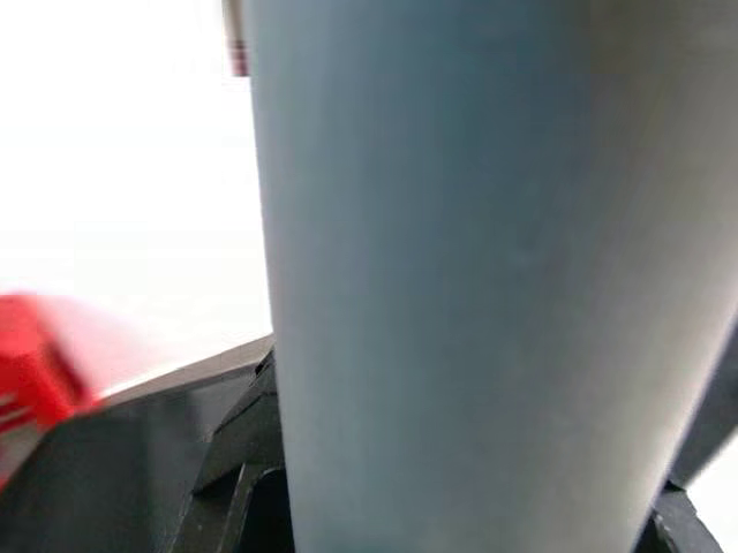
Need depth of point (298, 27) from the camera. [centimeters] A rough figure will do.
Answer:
4 cm
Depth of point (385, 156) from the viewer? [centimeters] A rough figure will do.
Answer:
4 cm
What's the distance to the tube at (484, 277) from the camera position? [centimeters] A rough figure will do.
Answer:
4 cm
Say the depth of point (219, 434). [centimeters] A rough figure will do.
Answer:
7 cm
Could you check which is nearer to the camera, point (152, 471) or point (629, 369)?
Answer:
point (629, 369)
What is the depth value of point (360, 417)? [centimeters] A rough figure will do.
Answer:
5 cm
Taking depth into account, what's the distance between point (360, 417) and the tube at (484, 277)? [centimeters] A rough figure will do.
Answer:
2 cm
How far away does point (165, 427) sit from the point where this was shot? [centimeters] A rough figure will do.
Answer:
31 cm
